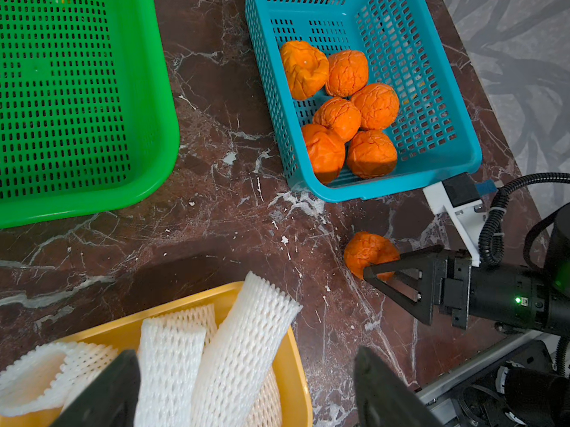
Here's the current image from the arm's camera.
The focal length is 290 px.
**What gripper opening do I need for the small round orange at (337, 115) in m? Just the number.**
0.057

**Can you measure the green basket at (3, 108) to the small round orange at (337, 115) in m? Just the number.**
0.388

